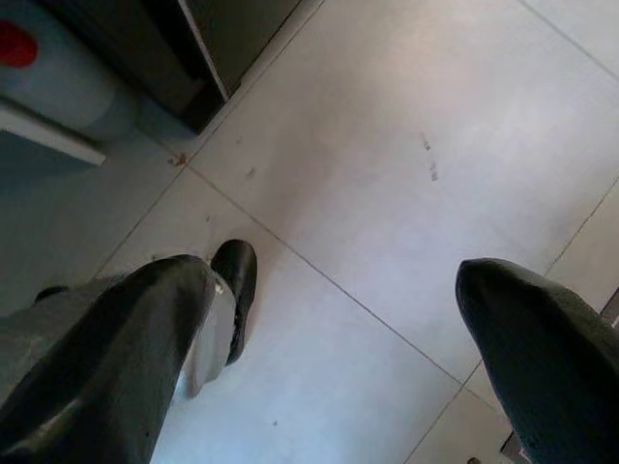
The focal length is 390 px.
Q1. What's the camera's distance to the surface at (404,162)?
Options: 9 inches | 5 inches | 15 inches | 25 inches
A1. 25 inches

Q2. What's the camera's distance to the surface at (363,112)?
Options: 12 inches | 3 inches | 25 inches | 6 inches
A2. 25 inches

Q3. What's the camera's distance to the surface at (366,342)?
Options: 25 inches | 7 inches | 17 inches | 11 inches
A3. 25 inches

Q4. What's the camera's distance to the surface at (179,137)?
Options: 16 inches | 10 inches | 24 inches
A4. 24 inches

